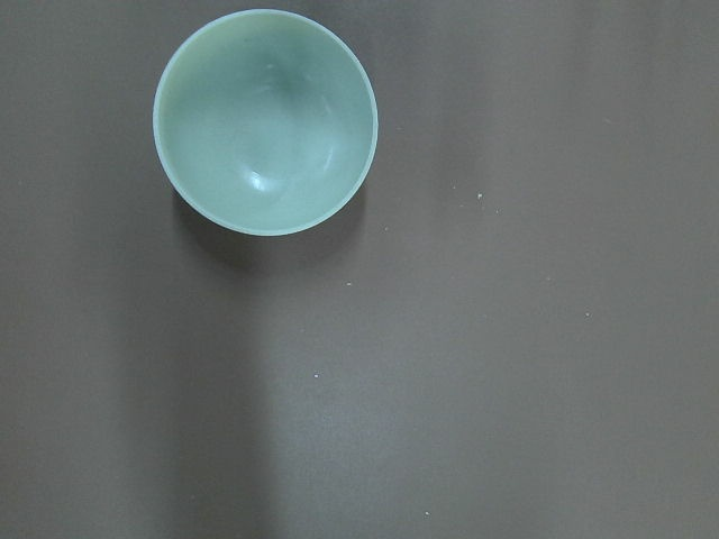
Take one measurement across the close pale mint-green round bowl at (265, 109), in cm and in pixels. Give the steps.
True size: about 13.5 cm
Edge pixels: (153, 122), (376, 122)
Size in pixels = 376 - 153 = 223 px
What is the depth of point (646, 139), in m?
0.387
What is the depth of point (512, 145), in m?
0.382
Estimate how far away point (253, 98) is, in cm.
36.3
